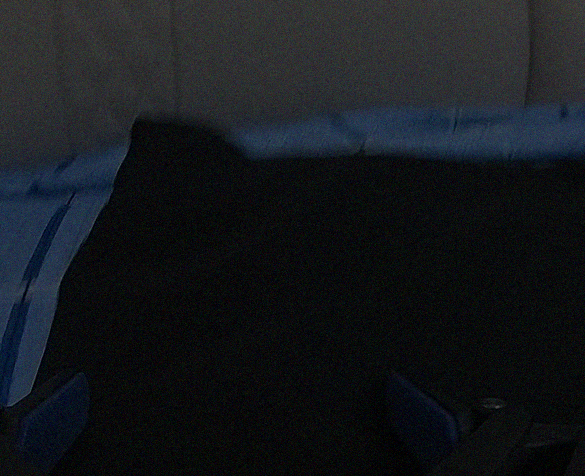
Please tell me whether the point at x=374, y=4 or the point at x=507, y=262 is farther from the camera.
the point at x=374, y=4
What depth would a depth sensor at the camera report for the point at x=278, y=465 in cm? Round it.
14 centimeters
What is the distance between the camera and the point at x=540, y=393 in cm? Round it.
16 centimeters
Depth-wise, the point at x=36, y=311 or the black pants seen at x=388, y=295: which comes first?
the black pants seen at x=388, y=295
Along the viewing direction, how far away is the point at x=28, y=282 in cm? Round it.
24 centimeters
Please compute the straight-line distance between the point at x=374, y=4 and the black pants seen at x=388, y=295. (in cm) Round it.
27 centimeters
